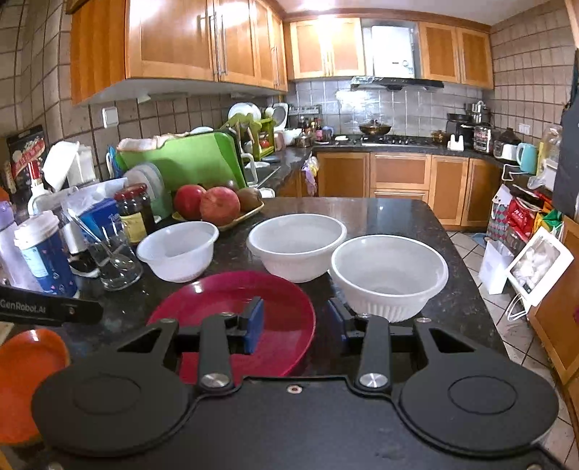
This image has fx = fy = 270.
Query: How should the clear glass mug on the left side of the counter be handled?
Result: Grip it gently but securely and keep it upright, because it could break and has things standing in it.
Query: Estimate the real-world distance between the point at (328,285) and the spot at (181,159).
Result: 1.8 ft
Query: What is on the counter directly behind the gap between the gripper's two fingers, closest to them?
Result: A dark red plastic bowl
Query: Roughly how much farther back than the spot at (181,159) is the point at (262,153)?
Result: 4.5 ft
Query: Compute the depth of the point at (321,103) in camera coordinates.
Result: 9.3 ft
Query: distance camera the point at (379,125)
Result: 8.3 ft
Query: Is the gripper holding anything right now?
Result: No, the gripper's jaws are open and empty.
